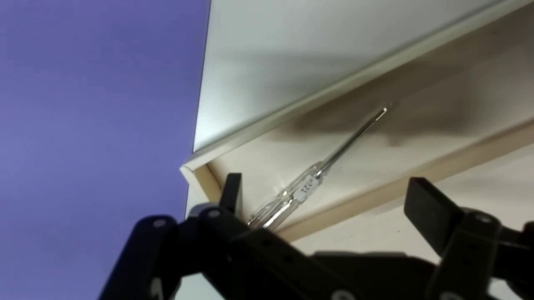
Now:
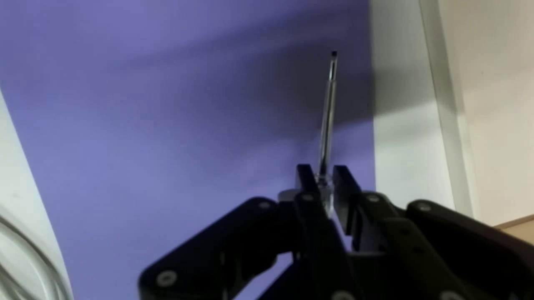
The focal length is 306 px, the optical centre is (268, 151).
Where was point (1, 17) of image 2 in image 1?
out of view
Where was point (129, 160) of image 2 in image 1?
out of view
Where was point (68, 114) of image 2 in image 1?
out of view
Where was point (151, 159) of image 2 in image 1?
out of view
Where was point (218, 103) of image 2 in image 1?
[23, 40]
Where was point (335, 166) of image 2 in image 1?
on the gripper
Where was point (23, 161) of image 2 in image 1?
out of view
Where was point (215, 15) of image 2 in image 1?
out of view
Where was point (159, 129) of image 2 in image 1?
out of view
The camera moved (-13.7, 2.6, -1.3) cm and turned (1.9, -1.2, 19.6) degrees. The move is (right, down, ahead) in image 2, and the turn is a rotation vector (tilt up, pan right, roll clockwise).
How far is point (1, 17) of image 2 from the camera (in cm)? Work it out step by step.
In image 1: out of view, so can't triangulate
Depth by eye ≈ 19.9 cm
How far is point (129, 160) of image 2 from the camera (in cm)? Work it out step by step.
In image 1: out of view, so can't triangulate
Depth by eye ≈ 23.0 cm
